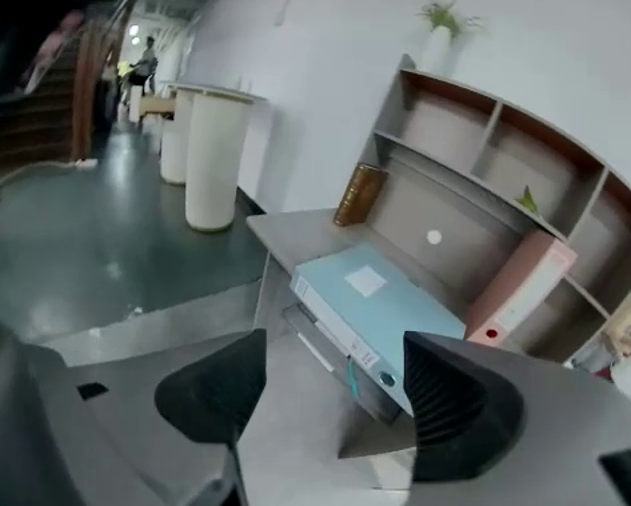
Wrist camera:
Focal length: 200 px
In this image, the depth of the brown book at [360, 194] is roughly 62 centimeters.
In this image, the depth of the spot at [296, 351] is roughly 99 centimeters.
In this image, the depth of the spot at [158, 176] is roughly 133 centimeters.
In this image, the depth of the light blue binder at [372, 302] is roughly 35 centimeters.
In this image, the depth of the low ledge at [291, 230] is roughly 55 centimeters.
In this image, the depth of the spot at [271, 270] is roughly 61 centimeters.
